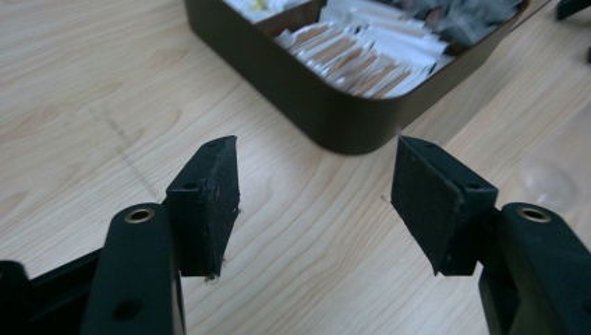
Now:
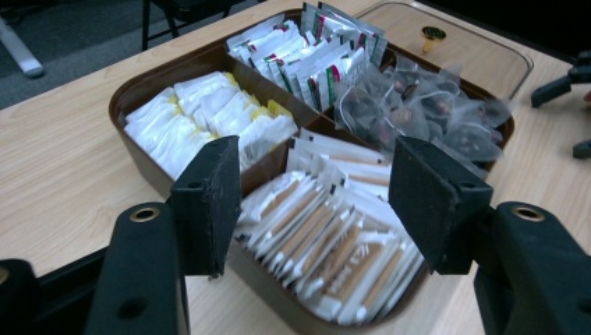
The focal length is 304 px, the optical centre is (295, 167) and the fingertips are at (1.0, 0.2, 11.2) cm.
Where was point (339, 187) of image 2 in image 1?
[363, 30]
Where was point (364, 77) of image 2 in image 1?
out of view
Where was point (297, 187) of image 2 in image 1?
[326, 28]
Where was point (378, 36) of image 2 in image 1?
out of view
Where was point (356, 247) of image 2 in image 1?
[372, 65]
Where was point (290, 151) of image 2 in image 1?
[323, 8]
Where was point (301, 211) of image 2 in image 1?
[328, 40]
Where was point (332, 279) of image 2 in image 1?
[351, 81]
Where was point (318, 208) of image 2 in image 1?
[342, 39]
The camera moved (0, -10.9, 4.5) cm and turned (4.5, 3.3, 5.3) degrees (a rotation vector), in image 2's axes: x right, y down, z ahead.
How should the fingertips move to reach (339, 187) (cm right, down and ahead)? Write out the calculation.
Match in image 1: (363, 30)
Lens distortion: small
Corrected for the turn = (363, 30) rotated by (-4.5, -3.3, -5.3) degrees = (332, 54)
Shift in y = 54 - 187 = -133 px
Pixels from centre = 54 - 167 = -113 px
Depth = (focal length × move down - pixels from centre × move ahead) / shift = (304 × (-10.9) - (-113) × 4.5) / (-133) = (-3313.6 - (-508.5)) / (-133) = -2805.1 / (-133) = 21.1 cm
Right of the camera = (x - centre x) × depth / focal length = (339 - 295) × 21.1 / 304 = 3.1 cm
Down from the camera = (y - centre y) × depth / focal length = (187 - 167) × 21.1 / 304 = 1.4 cm
From the fingertips = (right, down, depth) - fingertips = (3.1, 1.4, 21.1) - (1.0, 0.2, 11.2) = (2.1, 1.2, 9.9) cm
If I closed now, would that point be between the fingertips? no
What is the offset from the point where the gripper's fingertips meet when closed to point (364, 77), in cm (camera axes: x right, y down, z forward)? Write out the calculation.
Match in image 1: out of view, so can't triangulate
Depth ≈ 27.7 cm
Right of the camera = (x - centre x) × depth / focal length = (364 - 295) × 27.7 / 304 = 6.3 cm
Down from the camera = (y - centre y) × depth / focal length = (77 - 167) × 27.7 / 304 = -8.2 cm
From the fingertips = (right, down, depth) - fingertips = (6.3, -8.2, 27.7) - (1.0, 0.2, 11.2) = (5.3, -8.4, 16.5) cm
If I closed now, would that point be between the fingertips? no
